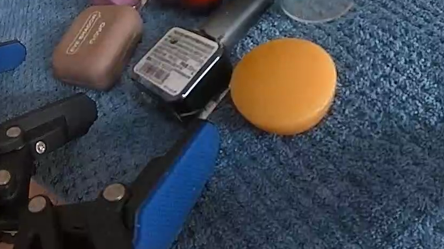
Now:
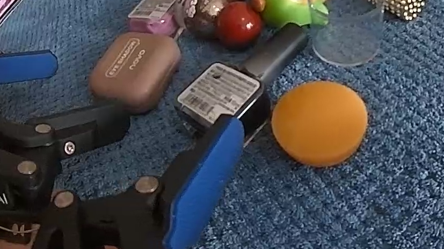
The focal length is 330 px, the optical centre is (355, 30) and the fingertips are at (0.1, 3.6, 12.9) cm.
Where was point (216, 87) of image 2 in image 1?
[173, 52]
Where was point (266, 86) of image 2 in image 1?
[226, 48]
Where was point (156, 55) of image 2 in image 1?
[116, 26]
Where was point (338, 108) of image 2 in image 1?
[306, 68]
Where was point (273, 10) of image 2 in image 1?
out of view
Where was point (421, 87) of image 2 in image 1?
[400, 41]
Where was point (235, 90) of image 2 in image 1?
[192, 53]
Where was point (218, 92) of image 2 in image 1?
[175, 58]
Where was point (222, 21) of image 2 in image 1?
out of view
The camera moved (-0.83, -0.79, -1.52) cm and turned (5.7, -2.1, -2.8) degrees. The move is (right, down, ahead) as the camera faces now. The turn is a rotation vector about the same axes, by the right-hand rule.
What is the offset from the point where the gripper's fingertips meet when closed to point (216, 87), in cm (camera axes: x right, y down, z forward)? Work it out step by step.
In image 1: (173, 52)
Lens distortion: too large to triangulate
Depth ≈ 13.3 cm
Right of the camera ≈ -6.1 cm
Down from the camera ≈ 2.5 cm
From the fingertips = (right, down, depth) - fingertips = (-6.1, 2.5, 13.3) - (0.1, 3.6, 12.9) = (-6.2, -1.1, 0.4) cm
Would the fingertips close on that exact spot? no
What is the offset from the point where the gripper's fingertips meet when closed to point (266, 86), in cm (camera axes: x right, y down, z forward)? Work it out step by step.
In image 1: (226, 48)
Lens distortion: too large to triangulate
Depth ≈ 14.0 cm
Right of the camera ≈ -4.0 cm
Down from the camera ≈ 2.5 cm
From the fingertips = (right, down, depth) - fingertips = (-4.0, 2.5, 14.0) - (0.1, 3.6, 12.9) = (-4.1, -1.1, 1.1) cm
Would the fingertips close on that exact spot? maybe
